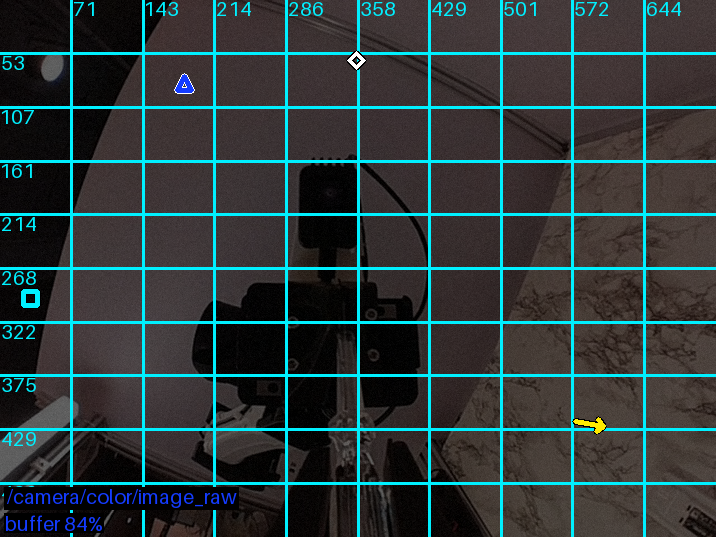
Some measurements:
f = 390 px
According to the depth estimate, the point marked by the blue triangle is 27.3 inches from the camera.
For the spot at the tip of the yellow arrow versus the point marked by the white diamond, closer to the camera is the spot at the tip of the yellow arrow.
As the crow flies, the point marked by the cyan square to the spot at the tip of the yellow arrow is 142.5 inches.
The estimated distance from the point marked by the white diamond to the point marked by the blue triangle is 14.3 inches.
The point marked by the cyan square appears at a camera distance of 96.4 inches.
